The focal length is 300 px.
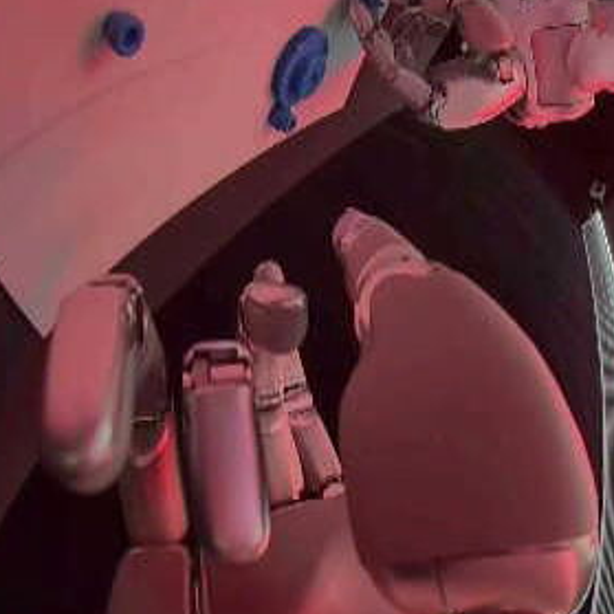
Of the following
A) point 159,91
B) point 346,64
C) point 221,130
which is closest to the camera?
point 159,91

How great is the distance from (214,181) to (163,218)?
2.10 inches

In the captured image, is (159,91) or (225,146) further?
(225,146)

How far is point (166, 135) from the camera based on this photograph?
163 millimetres

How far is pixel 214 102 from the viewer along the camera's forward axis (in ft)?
0.593

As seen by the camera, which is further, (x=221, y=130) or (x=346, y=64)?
(x=346, y=64)

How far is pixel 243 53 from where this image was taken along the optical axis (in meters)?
0.169

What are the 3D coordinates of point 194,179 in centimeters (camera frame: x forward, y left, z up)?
(21.7, 8.9, 8.0)

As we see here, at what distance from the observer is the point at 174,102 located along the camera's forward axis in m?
0.152

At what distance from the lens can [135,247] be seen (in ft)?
0.667

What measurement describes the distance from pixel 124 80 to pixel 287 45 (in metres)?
0.131

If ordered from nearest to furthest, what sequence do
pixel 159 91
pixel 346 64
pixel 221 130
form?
pixel 159 91, pixel 221 130, pixel 346 64

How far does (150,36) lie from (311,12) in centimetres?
13.5

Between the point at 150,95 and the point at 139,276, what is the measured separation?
0.430ft

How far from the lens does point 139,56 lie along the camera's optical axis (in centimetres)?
11.3

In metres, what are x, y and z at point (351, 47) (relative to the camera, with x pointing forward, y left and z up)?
(0.274, -0.041, 0.228)

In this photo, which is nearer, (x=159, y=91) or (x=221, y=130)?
(x=159, y=91)

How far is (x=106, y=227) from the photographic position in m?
0.163

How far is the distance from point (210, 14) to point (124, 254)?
5.46 inches

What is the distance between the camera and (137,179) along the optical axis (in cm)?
16.4

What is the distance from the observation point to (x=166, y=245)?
24.6 centimetres

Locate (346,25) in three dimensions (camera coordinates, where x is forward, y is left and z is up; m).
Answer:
(0.237, -0.031, 0.220)

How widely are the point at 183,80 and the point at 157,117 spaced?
2.3 centimetres
